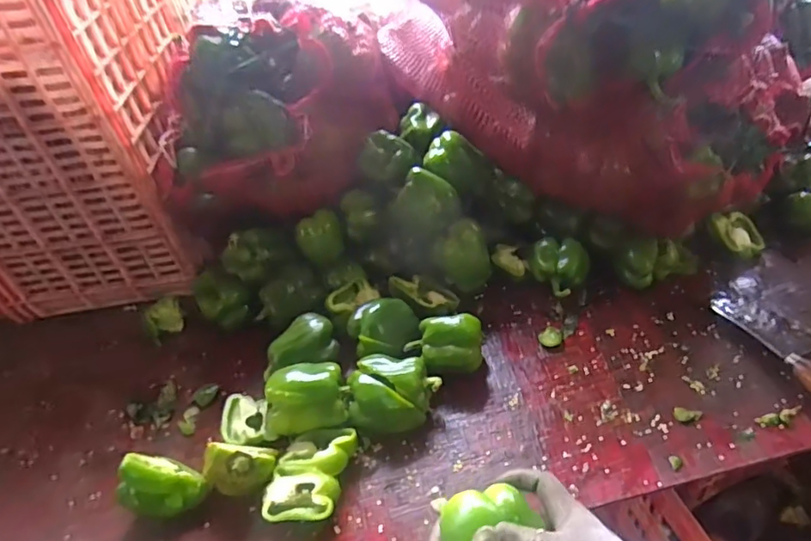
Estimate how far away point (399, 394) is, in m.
0.63
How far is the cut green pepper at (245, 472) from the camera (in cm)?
60.1
